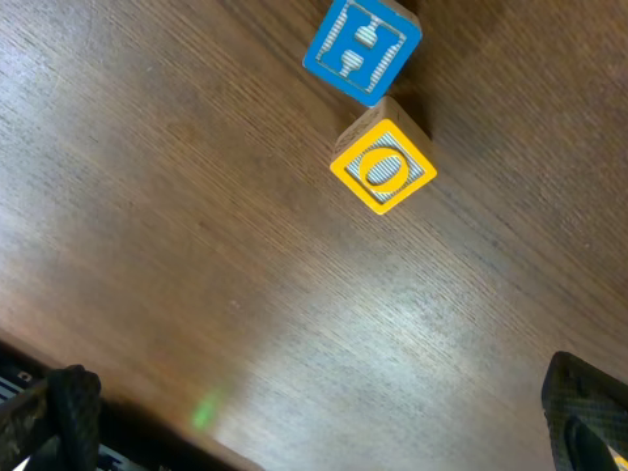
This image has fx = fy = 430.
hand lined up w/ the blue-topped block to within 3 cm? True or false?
False.
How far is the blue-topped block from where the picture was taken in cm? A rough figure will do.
14 cm.
